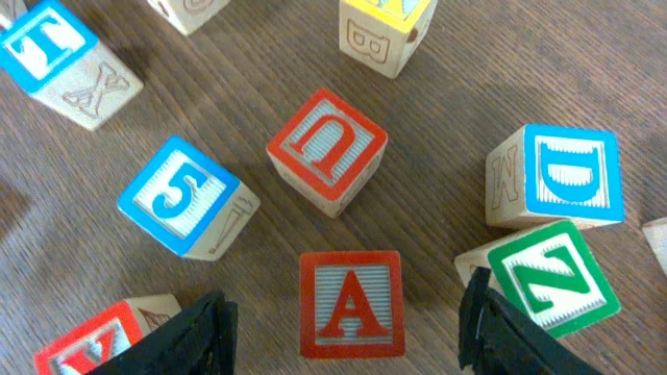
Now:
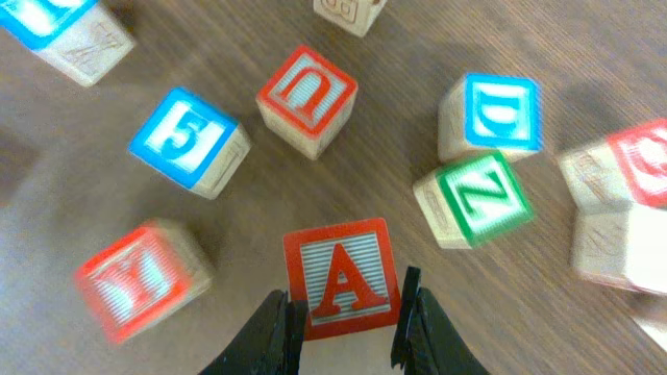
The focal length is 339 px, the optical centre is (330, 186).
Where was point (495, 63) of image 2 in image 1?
[554, 108]
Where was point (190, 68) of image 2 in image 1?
[201, 110]
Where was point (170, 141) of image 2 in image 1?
[163, 197]
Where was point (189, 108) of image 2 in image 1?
[187, 160]
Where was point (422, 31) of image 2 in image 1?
[465, 72]
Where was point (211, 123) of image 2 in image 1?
[211, 177]
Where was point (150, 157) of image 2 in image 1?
[139, 216]
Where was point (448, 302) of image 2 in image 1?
out of view
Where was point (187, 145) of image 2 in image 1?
[182, 202]
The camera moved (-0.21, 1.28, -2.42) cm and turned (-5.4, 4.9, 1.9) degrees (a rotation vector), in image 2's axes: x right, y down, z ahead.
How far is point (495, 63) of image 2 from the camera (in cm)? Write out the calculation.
Match in image 1: (554, 108)
Lens distortion: small
Corrected for the turn = (554, 108) rotated by (5.4, -4.9, -1.9) degrees = (517, 72)
Shift in x = 517 − 495 = 22 px
Pixels from centre = 517 − 330 = 187 px
Depth = (focal length × move right − pixels from centre × move ahead) ÷ shift = (339 × (-0.21) − 187 × (-2.42)) ÷ 22 = (-71.19 − (-452.54)) ÷ 22 = 381.35 ÷ 22 = 17.3 cm
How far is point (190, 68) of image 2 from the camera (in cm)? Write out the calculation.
Match in image 1: (201, 110)
Lens distortion: small
Corrected for the turn = (201, 110) rotated by (5.4, -4.9, -1.9) degrees = (159, 77)
Shift in x = 159 − 190 = -31 px
Pixels from centre = 159 − 330 = -171 px
Depth = (focal length × move right − pixels from centre × move ahead) ÷ shift = (339 × (-0.21) − (-171) × (-2.42)) ÷ (-31) = (-71.19 − 413.82) ÷ (-31) = -485.01 ÷ (-31) = 15.6 cm
